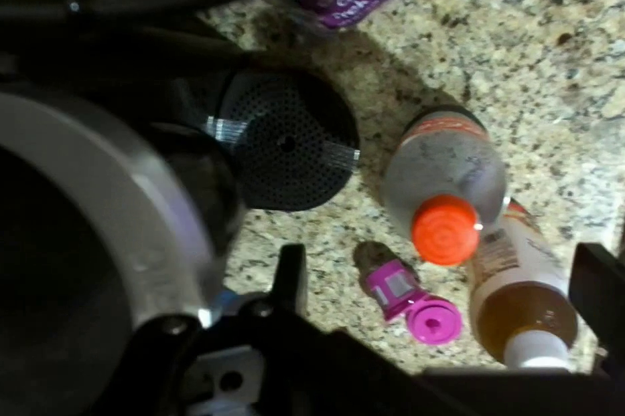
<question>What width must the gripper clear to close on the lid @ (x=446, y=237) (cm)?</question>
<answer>About 2.8 centimeters.</answer>
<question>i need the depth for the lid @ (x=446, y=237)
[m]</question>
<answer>About 0.217 meters.</answer>
